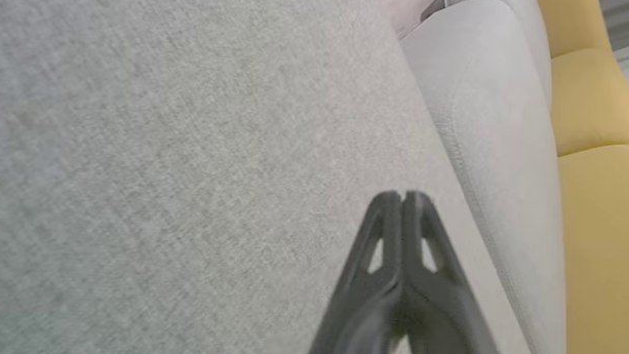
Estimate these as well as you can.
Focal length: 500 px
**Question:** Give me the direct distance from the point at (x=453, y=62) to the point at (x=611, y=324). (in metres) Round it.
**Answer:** 0.62 metres

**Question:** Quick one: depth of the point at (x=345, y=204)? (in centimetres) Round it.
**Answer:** 24 centimetres

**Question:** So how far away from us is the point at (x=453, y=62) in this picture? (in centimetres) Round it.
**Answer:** 77 centimetres

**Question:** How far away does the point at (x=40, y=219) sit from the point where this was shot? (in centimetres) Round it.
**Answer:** 13 centimetres

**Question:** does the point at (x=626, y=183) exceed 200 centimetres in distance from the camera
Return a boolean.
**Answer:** false

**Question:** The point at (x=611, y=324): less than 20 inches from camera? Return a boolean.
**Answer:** false

